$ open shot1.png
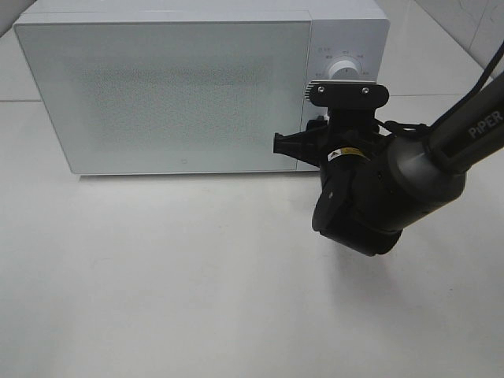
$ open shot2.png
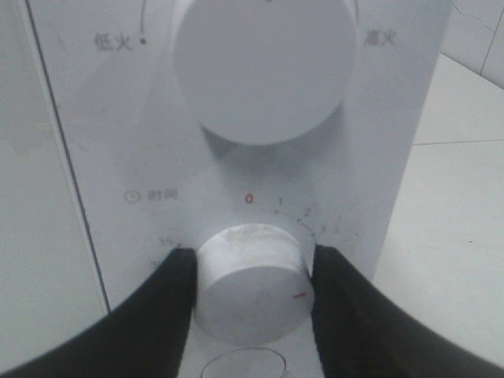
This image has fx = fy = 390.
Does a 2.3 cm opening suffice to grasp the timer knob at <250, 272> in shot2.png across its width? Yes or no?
no
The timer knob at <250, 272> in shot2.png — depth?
10.9 cm or so.
